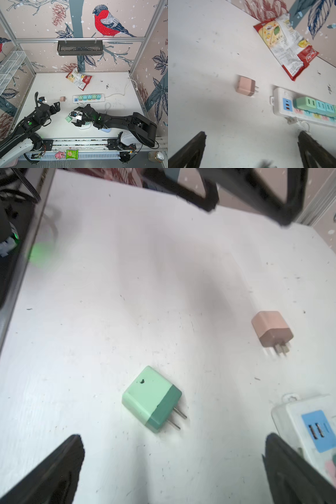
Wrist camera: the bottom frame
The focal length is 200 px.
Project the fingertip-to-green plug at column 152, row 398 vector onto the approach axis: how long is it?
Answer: 2.9 inches.
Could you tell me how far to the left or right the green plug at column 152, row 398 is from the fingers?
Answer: Left by 0.7 inches.
